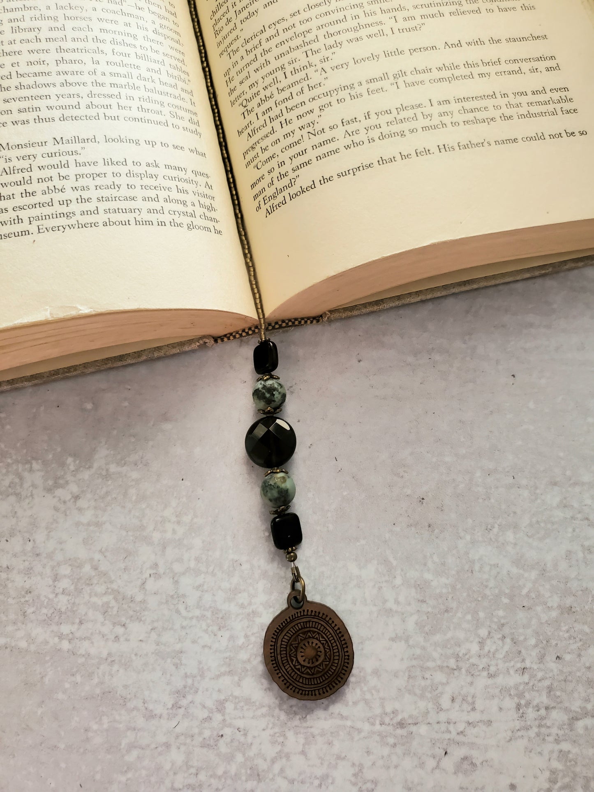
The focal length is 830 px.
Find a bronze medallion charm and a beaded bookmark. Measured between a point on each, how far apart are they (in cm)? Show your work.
Bronze medallion charm: pixel (308, 650), depth ≈ 23.6 cm
Beaded bookmark: pixel (302, 622), depth ≈ 23.9 cm
Difference in the image plane ≈ 0.7 cm
Depth difference = 23.9 − 23.6 = 0.3 cm
Total distance = √(difference in the image plane² + depth difference²) = √(0.7² + 0.3²) = 0.8 cm
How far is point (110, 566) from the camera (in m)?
0.248
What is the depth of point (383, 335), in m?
0.265
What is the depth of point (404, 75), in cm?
25.0
